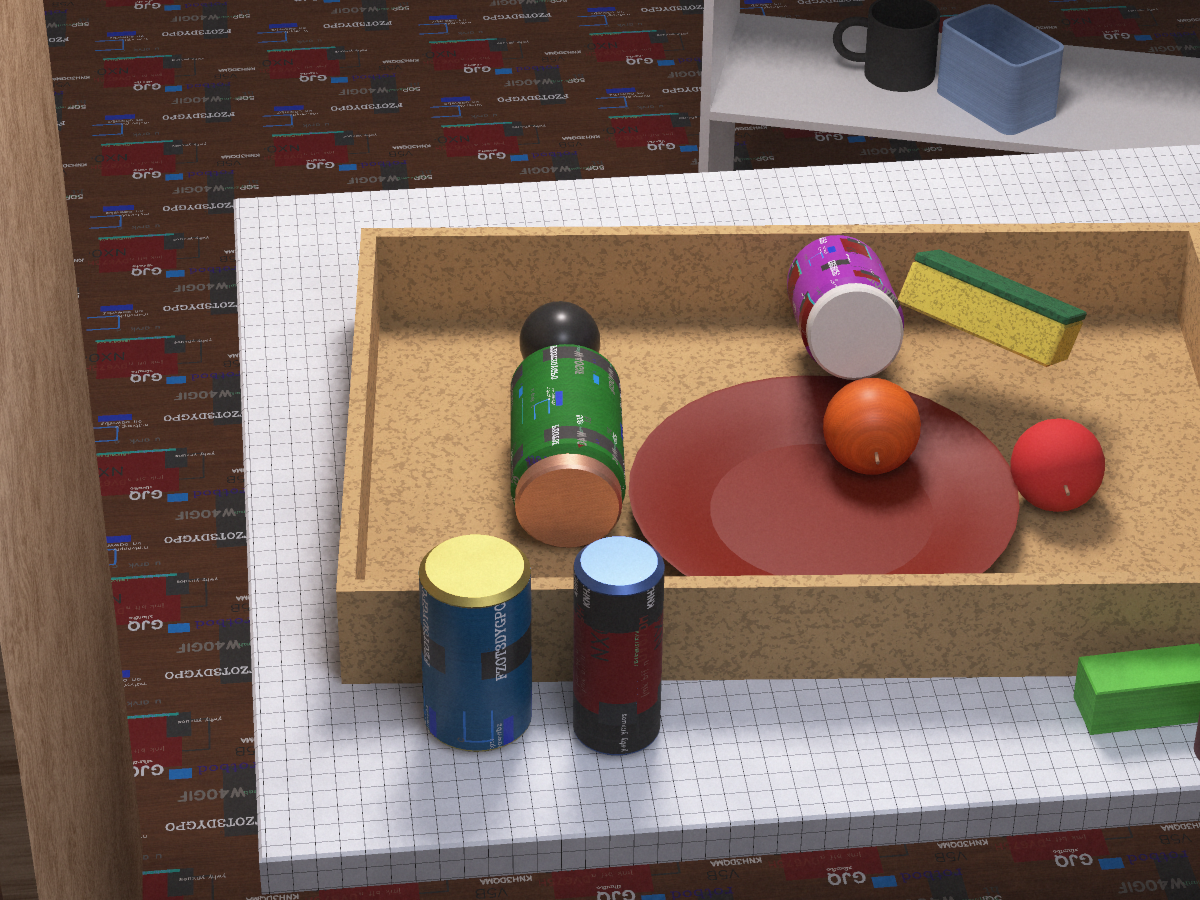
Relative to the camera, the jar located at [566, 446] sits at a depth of 6.3ft.
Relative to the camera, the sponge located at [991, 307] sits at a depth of 6.6ft.
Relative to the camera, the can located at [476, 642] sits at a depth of 5.8ft.
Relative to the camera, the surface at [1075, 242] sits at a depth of 7.0ft.
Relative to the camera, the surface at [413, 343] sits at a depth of 7.1ft.
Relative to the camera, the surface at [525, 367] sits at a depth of 6.6ft.
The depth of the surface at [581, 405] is 6.5ft.
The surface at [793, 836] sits 5.9ft from the camera.
